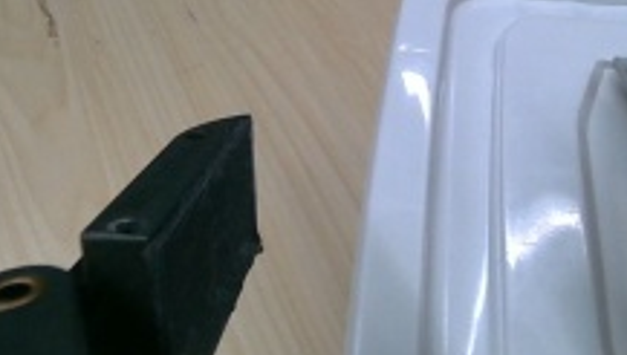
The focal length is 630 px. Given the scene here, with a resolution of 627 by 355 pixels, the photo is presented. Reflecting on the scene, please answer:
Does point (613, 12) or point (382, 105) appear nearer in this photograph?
point (382, 105)

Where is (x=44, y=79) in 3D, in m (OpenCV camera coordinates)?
(-0.157, -0.059, 0.389)

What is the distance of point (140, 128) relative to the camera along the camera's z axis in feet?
1.195

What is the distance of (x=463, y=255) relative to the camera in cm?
17.0

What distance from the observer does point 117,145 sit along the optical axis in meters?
0.359

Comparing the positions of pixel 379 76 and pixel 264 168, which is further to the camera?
pixel 379 76

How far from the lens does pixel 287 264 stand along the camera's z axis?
1.026 feet

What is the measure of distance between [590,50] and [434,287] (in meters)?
0.102

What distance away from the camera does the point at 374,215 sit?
173mm

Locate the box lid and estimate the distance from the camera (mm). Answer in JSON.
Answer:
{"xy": [533, 240], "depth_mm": 168}

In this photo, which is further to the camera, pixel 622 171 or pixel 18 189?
pixel 18 189

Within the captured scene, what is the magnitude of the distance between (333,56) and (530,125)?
0.213 m

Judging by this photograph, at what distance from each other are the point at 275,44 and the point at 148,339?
1.100 feet

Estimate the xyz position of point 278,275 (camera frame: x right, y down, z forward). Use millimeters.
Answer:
(-15, 46, 310)

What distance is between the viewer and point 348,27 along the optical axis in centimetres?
39.7

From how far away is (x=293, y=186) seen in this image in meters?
0.336

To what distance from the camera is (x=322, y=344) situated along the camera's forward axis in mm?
290

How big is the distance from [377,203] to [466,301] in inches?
1.39
